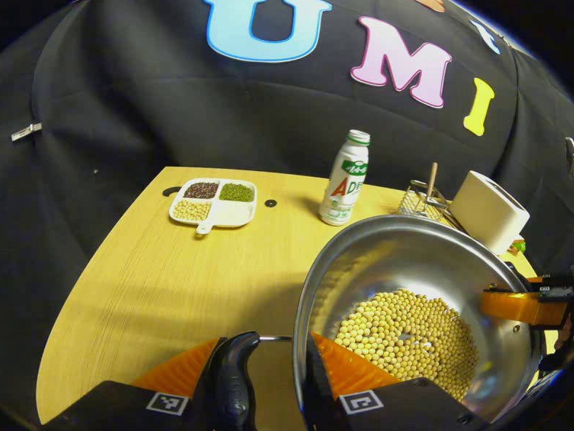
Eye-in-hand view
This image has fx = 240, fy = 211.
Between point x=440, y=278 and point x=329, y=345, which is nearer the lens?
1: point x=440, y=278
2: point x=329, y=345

2

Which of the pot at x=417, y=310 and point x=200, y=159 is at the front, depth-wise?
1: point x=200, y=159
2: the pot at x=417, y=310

2

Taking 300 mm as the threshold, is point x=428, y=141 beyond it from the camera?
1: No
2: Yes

2

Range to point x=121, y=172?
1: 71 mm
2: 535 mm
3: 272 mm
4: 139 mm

2

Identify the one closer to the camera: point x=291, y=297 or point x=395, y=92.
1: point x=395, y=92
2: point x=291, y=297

2

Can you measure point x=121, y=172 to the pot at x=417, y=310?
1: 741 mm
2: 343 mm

1

